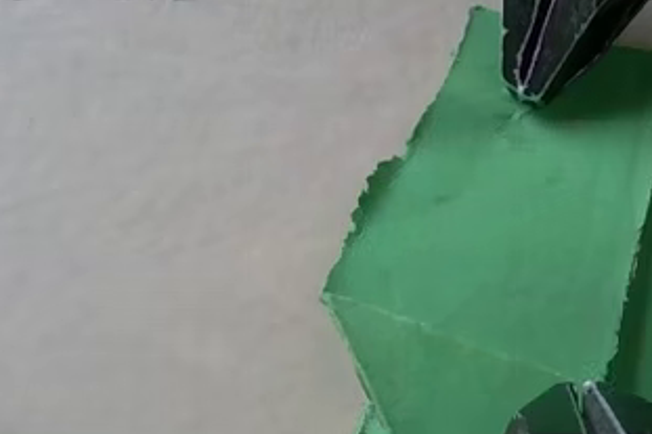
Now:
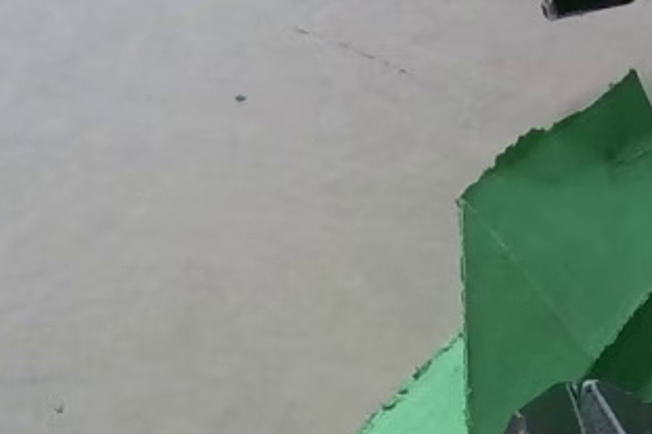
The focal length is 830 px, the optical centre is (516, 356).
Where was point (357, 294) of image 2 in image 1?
[227, 372]
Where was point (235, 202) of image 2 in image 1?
[7, 305]
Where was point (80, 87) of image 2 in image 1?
out of view
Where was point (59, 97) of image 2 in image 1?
out of view
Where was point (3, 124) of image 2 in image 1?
out of view
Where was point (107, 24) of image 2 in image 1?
out of view
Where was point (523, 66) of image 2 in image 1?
out of view
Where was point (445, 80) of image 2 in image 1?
out of view
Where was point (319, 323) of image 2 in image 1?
out of view
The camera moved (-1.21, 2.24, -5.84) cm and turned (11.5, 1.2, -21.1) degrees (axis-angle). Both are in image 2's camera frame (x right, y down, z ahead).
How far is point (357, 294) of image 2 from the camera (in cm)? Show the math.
Same point in image 1: (227, 372)
Lens distortion: small
Without the rotation = (227, 372) rotated by (-11.5, -1.2, 21.1) degrees = (188, 427)
Parallax in x = 188 - 357 = -169 px
Pixels from centre = 188 - 516 = -328 px
Depth = (focal length · move right - pixels from centre · move ahead) / parallax = (830 · (-1.21) - (-328) · (-5.84)) / (-169) = (-1004.3 - 1915.52) / (-169) = -2919.82 / (-169) = 17.3 cm
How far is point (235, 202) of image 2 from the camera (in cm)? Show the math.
Same point in image 1: (7, 305)
Lens distortion: too large to triangulate
Depth ≈ 17.6 cm
